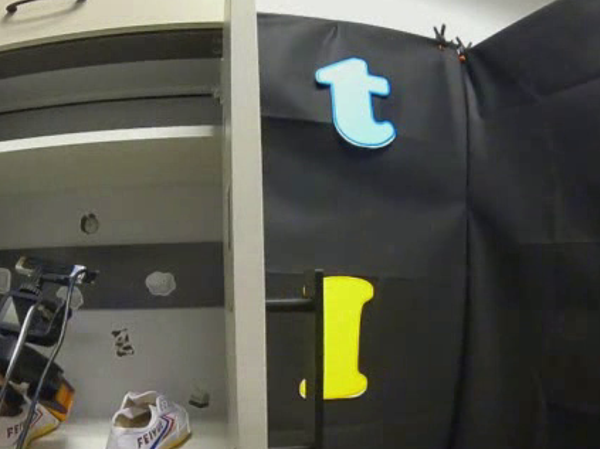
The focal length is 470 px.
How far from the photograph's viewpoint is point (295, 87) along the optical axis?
42.66 inches

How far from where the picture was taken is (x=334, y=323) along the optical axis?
1011 millimetres

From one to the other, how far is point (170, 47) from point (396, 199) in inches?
27.42

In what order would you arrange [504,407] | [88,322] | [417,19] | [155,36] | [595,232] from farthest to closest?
1. [417,19]
2. [504,407]
3. [595,232]
4. [88,322]
5. [155,36]

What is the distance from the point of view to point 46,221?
704 millimetres

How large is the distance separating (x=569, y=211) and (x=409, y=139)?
0.45 meters

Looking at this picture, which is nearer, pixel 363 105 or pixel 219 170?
pixel 219 170

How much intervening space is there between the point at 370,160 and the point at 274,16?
0.53 m

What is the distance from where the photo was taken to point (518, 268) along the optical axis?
0.97 meters

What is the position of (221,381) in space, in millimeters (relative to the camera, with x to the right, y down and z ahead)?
(-127, 300, 712)

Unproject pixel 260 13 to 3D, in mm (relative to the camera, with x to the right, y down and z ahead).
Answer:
(-88, -659, 1123)

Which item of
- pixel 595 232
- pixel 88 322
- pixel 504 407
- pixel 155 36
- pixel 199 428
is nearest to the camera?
pixel 155 36

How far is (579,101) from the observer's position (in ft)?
2.74

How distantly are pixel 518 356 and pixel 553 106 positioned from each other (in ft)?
2.12

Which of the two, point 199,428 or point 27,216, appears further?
point 27,216

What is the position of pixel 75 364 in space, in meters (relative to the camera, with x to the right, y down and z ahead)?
(-0.380, 0.269, 0.673)

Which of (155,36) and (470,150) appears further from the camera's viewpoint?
(470,150)

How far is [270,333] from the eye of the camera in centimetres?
100.9

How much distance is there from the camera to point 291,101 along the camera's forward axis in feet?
3.52

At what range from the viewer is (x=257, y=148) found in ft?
0.74

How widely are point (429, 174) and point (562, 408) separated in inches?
27.64

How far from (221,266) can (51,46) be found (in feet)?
1.53

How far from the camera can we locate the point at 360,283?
1.04 m
